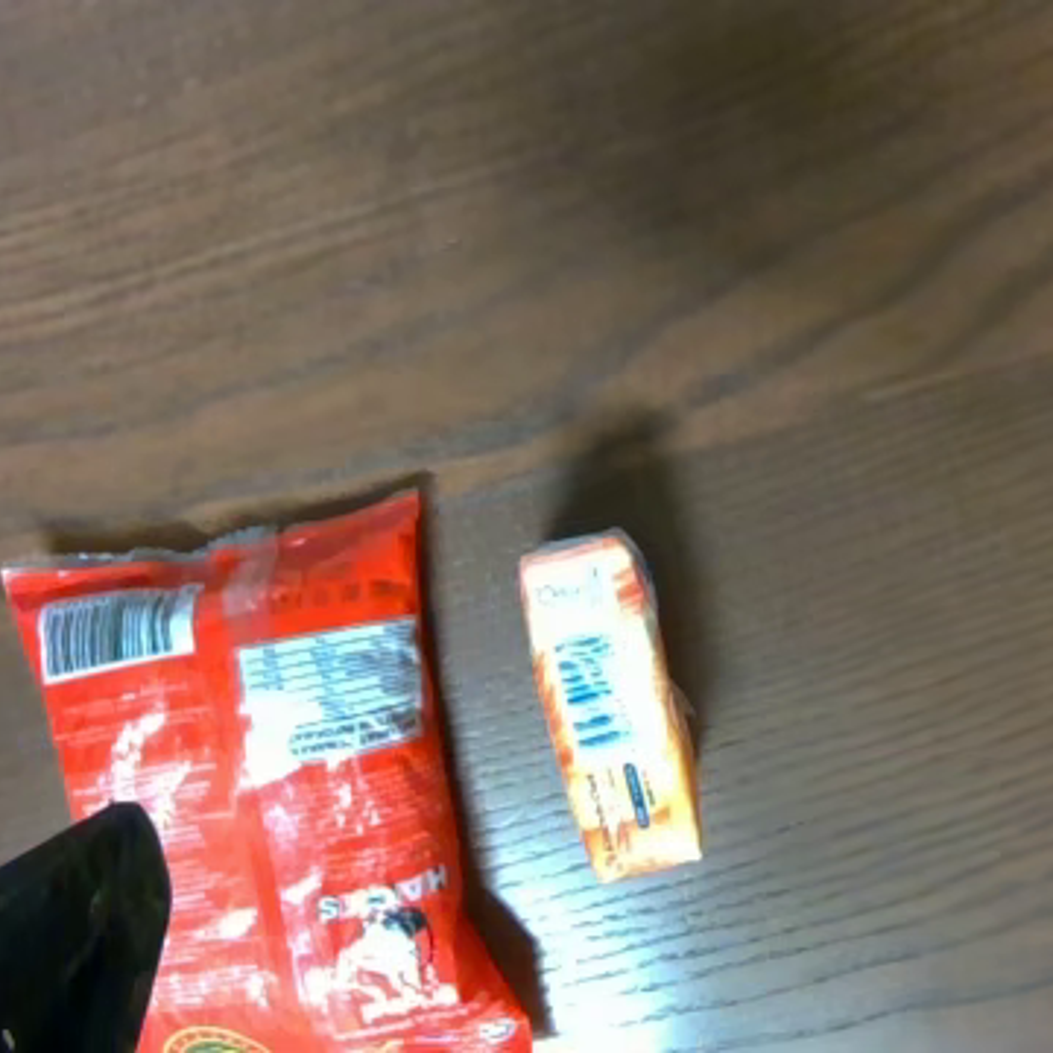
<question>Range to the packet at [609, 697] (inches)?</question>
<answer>about 8.2 in</answer>
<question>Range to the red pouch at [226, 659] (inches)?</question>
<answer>about 9.1 in</answer>
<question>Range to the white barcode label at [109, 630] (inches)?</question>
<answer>about 9.3 in</answer>
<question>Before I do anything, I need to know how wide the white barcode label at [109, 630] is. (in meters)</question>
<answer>about 0.019 m</answer>
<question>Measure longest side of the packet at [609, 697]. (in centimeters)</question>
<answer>about 7.6 cm</answer>
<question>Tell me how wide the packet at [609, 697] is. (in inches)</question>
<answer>about 1.1 in</answer>
